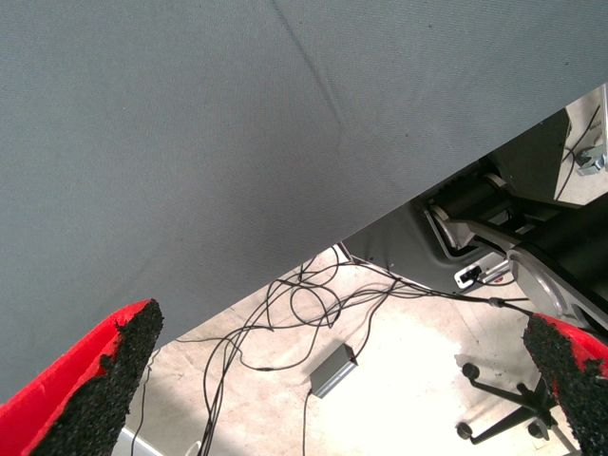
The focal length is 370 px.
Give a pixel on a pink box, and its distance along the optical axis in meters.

Can't see any pink box

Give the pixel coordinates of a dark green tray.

Not in the image

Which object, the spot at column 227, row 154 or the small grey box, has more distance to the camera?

small grey box

